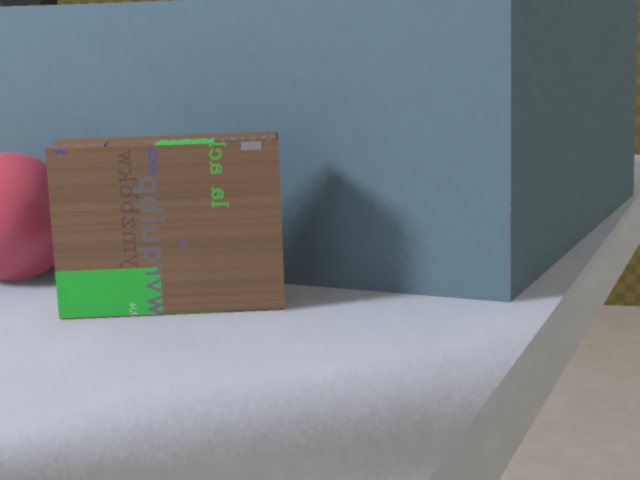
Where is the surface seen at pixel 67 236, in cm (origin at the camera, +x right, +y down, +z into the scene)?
(-9.6, -0.1, 43.6)

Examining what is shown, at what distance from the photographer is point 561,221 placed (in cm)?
51.6

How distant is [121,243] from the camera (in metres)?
0.438

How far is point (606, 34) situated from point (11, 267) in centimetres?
31.4

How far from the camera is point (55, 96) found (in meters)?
0.521

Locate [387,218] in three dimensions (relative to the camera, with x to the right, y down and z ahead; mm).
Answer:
(27, -9, 462)

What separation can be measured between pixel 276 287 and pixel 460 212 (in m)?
0.078

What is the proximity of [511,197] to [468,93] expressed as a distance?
0.142 ft

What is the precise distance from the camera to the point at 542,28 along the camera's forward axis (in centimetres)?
46.6

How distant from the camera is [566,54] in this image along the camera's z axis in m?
0.506

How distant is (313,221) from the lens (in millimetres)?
477

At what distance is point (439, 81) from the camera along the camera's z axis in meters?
0.441

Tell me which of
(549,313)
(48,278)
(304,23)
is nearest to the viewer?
(549,313)

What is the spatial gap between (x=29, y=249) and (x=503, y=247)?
0.657 feet

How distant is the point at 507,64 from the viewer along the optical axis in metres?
0.429

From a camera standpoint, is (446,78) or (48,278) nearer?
(446,78)

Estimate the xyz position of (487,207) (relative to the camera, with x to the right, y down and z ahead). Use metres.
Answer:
(0.065, -0.013, 0.443)

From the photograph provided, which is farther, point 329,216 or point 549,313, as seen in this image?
point 329,216

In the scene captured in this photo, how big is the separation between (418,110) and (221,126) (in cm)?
9.0

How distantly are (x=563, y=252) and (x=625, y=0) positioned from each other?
0.176 meters

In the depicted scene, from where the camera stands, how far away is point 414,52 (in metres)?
0.443

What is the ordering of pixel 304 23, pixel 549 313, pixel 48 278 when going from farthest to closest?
pixel 48 278
pixel 304 23
pixel 549 313

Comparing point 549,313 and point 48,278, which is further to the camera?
point 48,278
